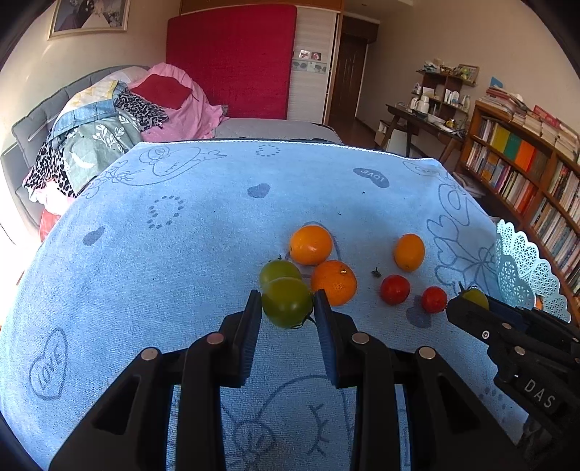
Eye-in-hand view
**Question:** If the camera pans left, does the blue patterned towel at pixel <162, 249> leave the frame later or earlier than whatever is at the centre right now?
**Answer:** Later

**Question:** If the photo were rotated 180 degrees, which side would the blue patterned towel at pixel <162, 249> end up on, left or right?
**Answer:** Right

